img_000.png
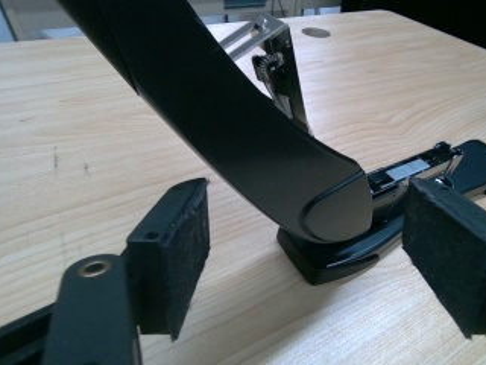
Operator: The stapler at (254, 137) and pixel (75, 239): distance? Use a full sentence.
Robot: The Euclidean distance from the stapler at (254, 137) to pixel (75, 239) measures 16.6 cm.
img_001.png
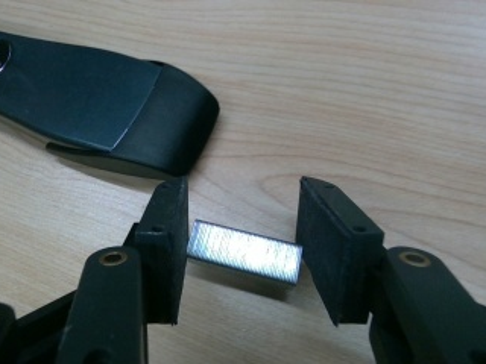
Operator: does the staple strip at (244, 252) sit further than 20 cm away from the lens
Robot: nope
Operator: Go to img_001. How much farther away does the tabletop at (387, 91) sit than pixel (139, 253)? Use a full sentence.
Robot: Along the optical axis, the tabletop at (387, 91) lies beyond pixel (139, 253) by 7.5 cm.
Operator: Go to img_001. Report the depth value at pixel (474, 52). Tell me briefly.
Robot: The distance between the lens and pixel (474, 52) is 15.0 cm.
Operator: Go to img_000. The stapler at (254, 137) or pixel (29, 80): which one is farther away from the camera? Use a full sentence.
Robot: Between the stapler at (254, 137) and pixel (29, 80), the more distant from the lens is pixel (29, 80).
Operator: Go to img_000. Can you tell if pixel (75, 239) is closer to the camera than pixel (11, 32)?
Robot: yep
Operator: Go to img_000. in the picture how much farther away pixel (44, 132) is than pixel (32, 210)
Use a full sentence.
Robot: How much farther pixel (44, 132) is than pixel (32, 210) from the camera: 6.8 cm.
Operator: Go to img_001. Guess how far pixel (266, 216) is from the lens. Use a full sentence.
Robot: The estimated depth of pixel (266, 216) from the camera is 12.3 cm.
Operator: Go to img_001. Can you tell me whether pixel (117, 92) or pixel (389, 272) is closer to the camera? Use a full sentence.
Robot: Checking pixel (117, 92) against pixel (389, 272), the one with less depth is pixel (389, 272).
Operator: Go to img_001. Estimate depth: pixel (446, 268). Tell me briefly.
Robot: The picture puts pixel (446, 268) at a depth of 6.6 cm.
